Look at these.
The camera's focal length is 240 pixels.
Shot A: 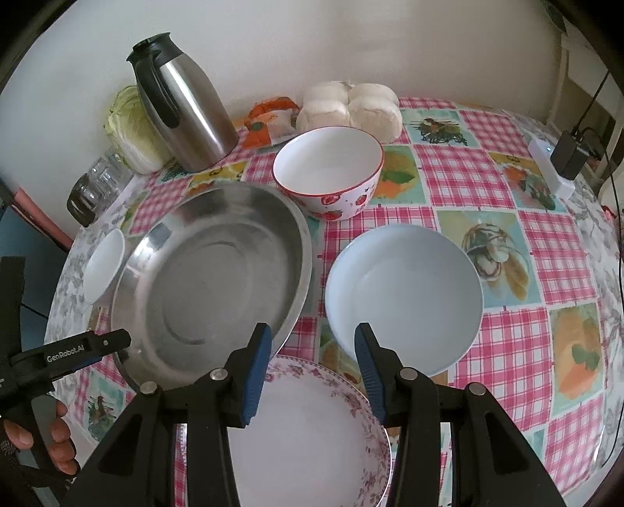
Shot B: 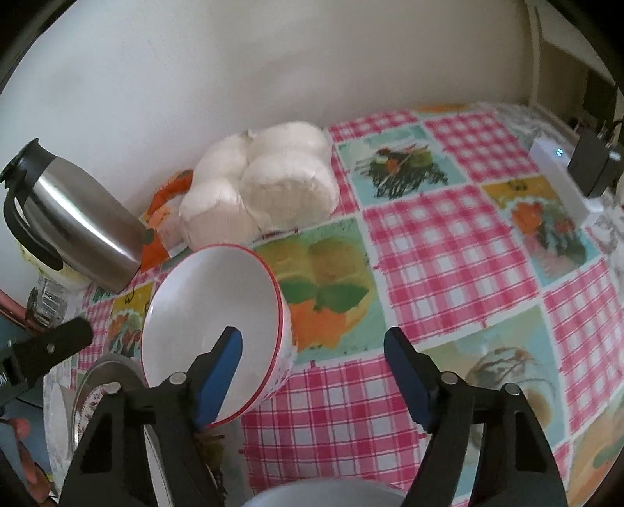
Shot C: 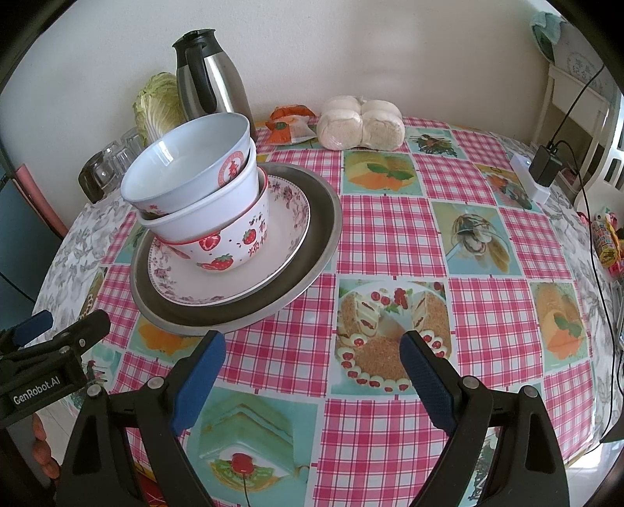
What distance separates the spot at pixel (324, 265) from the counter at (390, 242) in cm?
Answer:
About 11.8 centimeters.
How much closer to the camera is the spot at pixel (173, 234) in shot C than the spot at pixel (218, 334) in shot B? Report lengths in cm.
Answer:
2.7 centimeters.
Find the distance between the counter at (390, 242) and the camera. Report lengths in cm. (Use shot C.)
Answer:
About 26.0 centimeters.
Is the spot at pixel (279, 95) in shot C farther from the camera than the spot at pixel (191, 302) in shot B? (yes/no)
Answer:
Yes.
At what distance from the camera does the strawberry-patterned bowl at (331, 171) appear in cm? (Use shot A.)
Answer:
About 27.1 centimeters.
